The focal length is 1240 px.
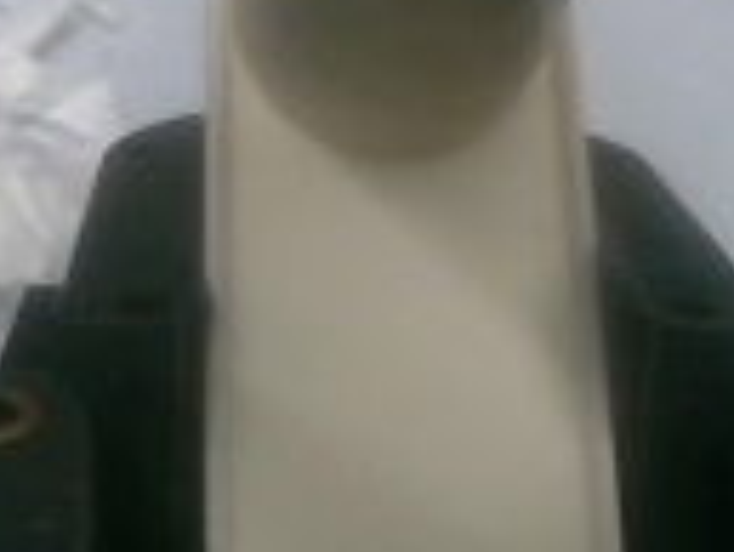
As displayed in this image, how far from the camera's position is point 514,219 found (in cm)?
9.3

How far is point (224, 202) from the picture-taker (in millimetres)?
93

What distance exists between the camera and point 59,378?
0.247 feet

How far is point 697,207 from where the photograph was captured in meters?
0.29

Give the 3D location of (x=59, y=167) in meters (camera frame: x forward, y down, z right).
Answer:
(0.271, -0.024, -0.069)

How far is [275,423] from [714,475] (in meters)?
0.03

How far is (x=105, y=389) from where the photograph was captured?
7.9cm

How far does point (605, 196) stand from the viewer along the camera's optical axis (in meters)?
0.10

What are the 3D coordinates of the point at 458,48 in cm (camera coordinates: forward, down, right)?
(9.0, -1.7, 0.6)

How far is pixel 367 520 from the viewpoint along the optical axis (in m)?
0.08

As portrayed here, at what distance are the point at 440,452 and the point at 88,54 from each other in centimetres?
23.3

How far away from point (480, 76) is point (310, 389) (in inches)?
1.07

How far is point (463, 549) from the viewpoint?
0.08 metres

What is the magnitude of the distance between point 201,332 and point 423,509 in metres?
0.02

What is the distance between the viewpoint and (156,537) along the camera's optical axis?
8.0 cm

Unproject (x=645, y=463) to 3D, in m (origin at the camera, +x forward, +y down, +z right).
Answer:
(0.083, 0.012, 0.018)

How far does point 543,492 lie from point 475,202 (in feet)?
0.07
